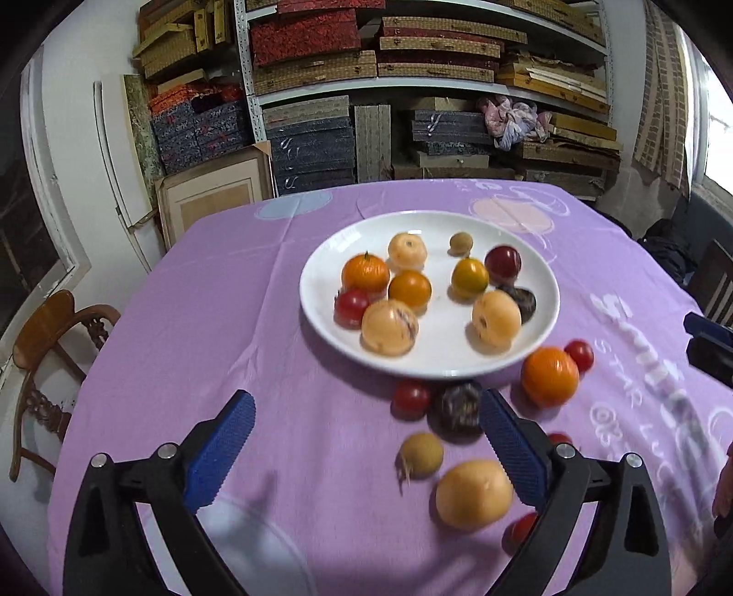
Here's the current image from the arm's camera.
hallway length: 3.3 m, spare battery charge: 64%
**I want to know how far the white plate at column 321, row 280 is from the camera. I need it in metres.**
0.286

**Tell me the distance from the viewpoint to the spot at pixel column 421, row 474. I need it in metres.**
0.151

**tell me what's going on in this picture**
a black gripper with blue pads reaches over a table covered in a purple cloth, with round fruits on and around a white plate and shelves of boxes behind.

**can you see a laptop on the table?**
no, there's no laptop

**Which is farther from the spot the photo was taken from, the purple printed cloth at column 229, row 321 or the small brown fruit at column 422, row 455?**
purple printed cloth

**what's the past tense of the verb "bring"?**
brought

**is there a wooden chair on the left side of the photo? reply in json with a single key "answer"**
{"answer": "yes"}

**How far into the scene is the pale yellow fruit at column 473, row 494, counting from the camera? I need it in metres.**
0.119

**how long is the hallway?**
3.3 m

